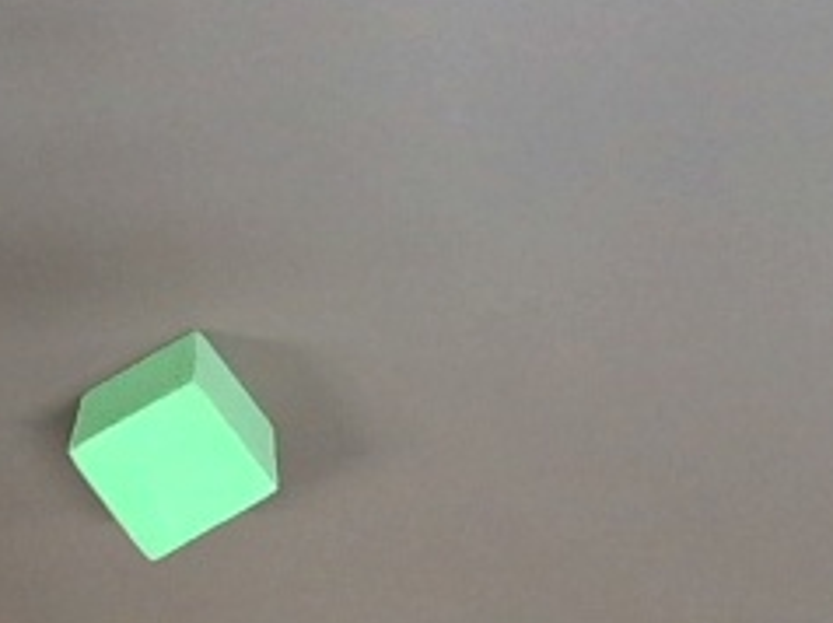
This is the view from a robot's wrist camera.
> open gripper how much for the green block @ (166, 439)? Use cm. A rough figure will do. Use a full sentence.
From the image, the width of the green block @ (166, 439) is estimated at 7 cm.
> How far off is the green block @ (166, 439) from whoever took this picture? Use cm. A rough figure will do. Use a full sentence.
Measured from the camera, the green block @ (166, 439) is 53 cm away.
